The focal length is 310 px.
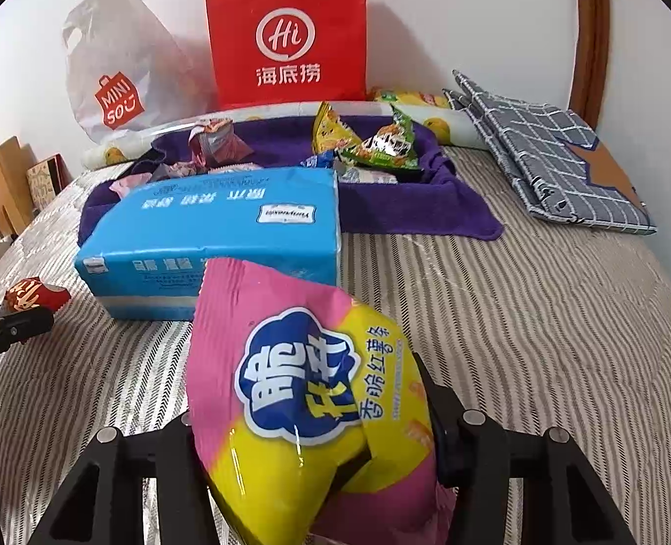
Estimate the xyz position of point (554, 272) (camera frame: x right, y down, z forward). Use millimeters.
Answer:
(175, -2, 198)

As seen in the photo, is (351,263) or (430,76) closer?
(351,263)

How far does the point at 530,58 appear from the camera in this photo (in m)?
0.394

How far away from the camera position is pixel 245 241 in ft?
0.430

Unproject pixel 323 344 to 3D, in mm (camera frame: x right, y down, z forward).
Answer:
(-3, 19, 80)

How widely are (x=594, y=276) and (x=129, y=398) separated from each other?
351 millimetres

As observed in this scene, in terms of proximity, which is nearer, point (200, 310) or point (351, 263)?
point (200, 310)

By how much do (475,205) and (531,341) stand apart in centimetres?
11.7

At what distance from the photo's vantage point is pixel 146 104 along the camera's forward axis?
350mm

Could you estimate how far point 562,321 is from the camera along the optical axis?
165 mm

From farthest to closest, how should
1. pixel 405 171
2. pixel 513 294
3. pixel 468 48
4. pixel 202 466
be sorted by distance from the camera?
pixel 468 48, pixel 405 171, pixel 513 294, pixel 202 466

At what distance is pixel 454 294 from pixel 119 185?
0.985 feet

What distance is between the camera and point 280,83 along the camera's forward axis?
38.0 centimetres

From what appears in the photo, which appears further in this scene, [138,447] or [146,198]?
[146,198]

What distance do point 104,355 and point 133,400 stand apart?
44 millimetres

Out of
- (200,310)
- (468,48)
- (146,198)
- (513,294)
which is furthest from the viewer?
(468,48)

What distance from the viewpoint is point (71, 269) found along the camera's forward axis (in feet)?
0.681

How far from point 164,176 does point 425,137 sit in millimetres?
289

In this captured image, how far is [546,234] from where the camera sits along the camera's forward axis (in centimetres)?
23.6

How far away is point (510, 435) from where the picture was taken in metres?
0.067

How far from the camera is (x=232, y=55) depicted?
1.138 ft

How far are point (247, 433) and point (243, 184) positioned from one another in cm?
13.9

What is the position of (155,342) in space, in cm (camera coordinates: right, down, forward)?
(-10.7, 4.1, 15.4)
